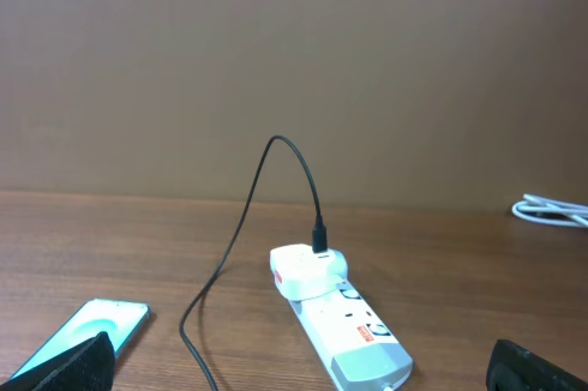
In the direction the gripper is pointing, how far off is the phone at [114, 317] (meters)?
Counting only the direction the gripper points, the phone at [114, 317] is ahead of the jaw tips by 0.222 m.

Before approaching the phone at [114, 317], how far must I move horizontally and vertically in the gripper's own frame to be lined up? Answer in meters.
The alignment correction needed for the phone at [114, 317] in the gripper frame is 0.179 m left and 0.171 m down.

